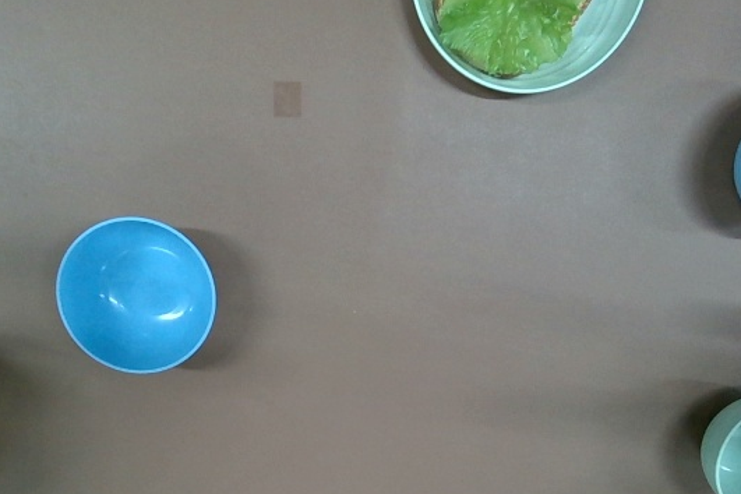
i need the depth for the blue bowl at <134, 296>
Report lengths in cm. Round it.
That's 50 centimeters.
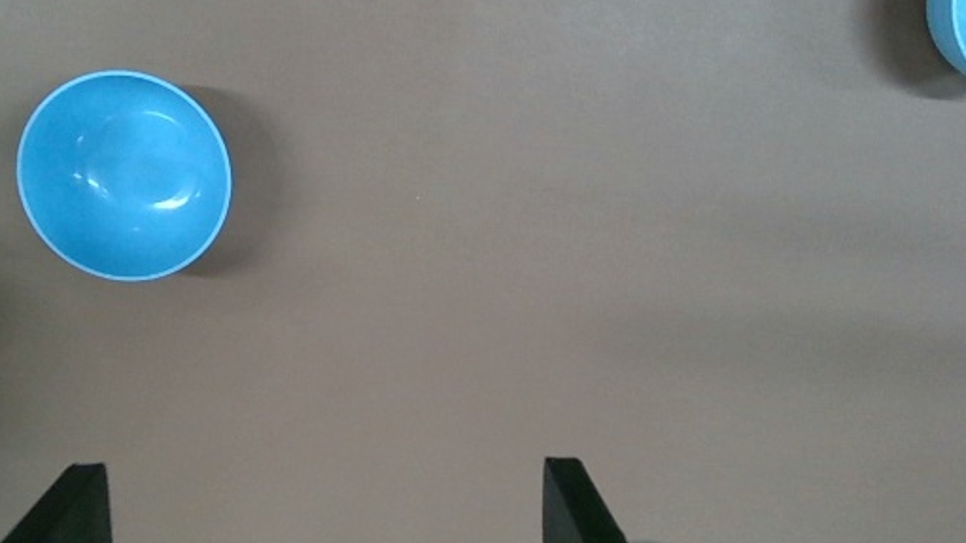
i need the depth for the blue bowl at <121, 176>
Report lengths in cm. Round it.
That's 51 centimeters.
